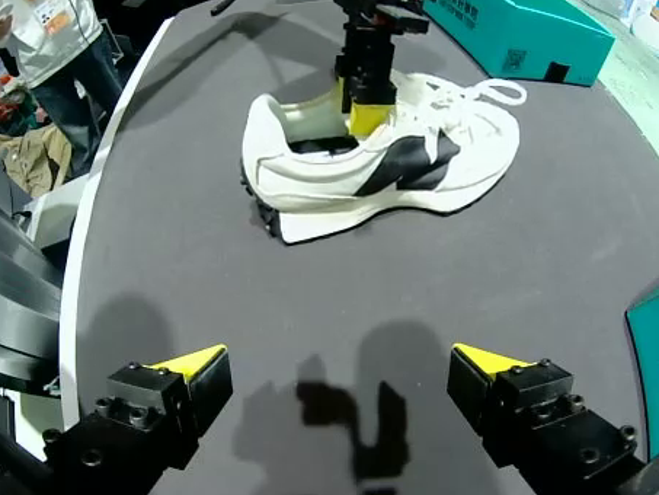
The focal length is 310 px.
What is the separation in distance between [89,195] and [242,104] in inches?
10.43

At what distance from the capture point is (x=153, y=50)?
53.4 centimetres

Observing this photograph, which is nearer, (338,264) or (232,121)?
(338,264)

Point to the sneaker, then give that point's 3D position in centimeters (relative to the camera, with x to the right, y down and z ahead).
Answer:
(376,169), at (3.5, -5.9, 22.5)

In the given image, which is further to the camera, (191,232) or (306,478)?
(191,232)

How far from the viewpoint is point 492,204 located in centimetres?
29.1

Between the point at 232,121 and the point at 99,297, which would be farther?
the point at 232,121

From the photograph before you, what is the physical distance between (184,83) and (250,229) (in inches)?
13.46

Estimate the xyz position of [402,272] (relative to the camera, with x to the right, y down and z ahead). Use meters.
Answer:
(0.064, 0.022, 0.267)

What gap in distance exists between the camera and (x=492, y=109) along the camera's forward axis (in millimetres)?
269

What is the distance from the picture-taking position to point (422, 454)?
197mm

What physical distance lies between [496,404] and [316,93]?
406 mm

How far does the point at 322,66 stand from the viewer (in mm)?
415

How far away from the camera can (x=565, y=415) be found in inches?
2.16

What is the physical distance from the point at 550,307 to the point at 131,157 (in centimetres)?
54.5

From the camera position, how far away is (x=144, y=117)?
404mm

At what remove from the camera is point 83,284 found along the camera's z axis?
283 mm

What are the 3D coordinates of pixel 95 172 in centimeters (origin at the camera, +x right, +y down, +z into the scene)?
(-36.6, -11.3, 36.9)
